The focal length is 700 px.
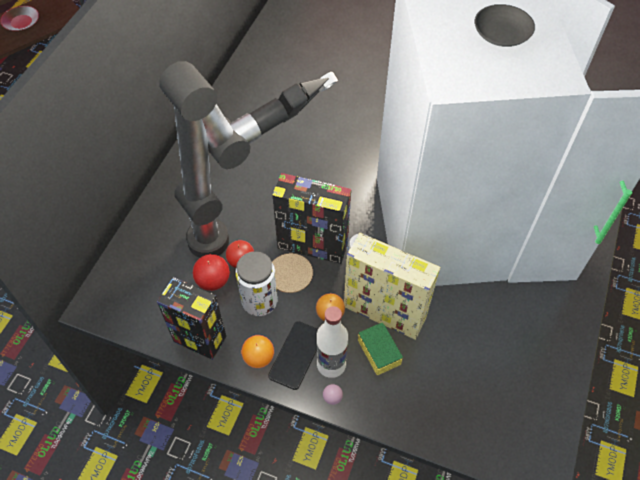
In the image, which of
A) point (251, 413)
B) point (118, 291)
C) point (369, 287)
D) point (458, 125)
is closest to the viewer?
point (458, 125)

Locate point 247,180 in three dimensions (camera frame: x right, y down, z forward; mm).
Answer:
(-179, -147, 1719)

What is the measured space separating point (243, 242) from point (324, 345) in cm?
35.3

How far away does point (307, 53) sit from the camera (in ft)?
6.450

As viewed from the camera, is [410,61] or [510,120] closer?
[510,120]

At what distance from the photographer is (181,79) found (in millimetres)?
1204

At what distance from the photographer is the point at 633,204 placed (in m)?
2.499

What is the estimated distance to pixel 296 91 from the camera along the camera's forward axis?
137.7 centimetres

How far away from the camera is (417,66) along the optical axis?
3.733 feet

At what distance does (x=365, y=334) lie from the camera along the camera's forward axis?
4.759 ft

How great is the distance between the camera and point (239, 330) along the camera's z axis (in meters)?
1.497

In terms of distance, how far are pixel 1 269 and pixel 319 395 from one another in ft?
2.238

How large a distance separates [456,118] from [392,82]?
1.065 ft

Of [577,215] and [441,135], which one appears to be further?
[577,215]

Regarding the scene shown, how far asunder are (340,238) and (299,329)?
0.702 feet

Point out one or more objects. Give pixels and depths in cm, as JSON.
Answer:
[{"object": "coaster", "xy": [292, 273], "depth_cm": 157.0}, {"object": "box", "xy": [312, 217], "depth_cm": 146.4}]

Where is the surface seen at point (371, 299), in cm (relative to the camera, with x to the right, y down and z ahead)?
(10.6, 12.3, 143.9)

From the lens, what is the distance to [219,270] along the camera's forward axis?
4.927 feet
